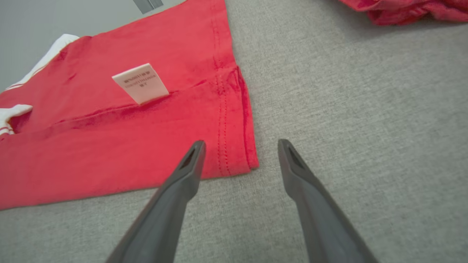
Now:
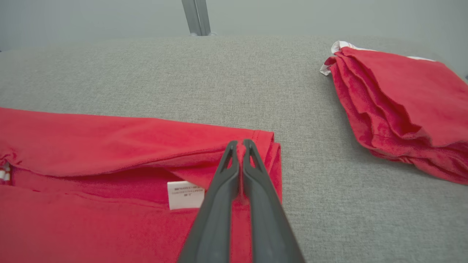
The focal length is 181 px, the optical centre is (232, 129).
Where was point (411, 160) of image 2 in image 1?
[424, 7]
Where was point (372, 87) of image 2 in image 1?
out of view
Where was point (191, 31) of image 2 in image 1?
hidden
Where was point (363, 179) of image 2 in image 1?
[379, 52]
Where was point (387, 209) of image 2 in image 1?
[418, 70]
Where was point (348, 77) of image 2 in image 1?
out of view
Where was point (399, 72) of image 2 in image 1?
out of view
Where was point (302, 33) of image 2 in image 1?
out of view
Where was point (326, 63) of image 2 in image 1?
out of view
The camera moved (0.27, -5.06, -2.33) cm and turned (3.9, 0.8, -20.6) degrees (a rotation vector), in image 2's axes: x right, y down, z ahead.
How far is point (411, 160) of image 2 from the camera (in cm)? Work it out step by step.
In image 1: (424, 7)
Lens distortion: too large to triangulate
Depth by eye ≈ 14.4 cm
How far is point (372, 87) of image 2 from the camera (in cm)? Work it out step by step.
In image 1: out of view, so can't triangulate
Depth by eye ≈ 16.6 cm
